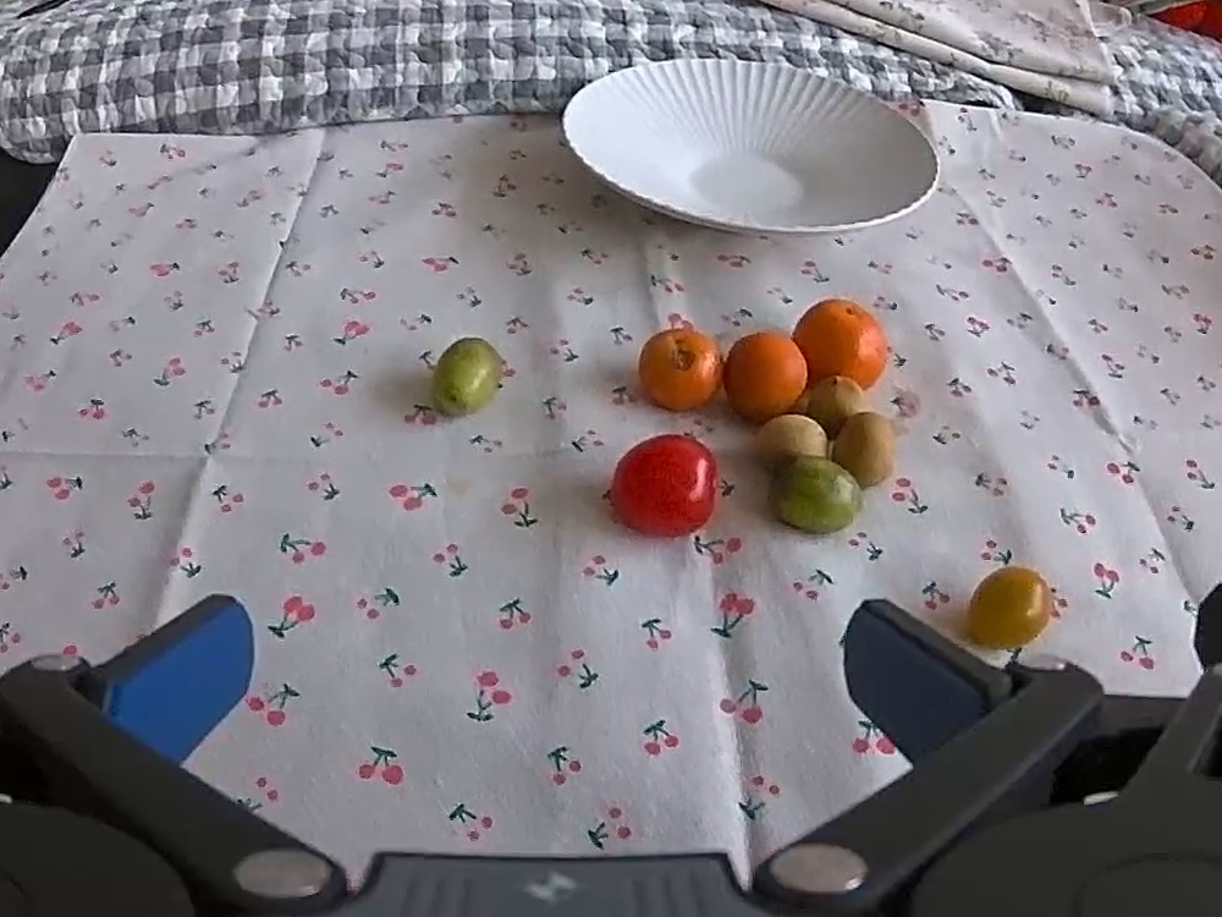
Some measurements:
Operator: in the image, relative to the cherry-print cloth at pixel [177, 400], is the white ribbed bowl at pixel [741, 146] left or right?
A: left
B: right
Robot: B: right
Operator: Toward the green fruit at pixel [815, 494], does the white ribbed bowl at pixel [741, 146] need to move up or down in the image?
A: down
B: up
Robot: A: down
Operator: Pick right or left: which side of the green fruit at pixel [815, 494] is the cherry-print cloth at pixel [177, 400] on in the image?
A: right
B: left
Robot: B: left
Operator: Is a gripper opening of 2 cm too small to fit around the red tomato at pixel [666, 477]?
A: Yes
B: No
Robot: A: Yes
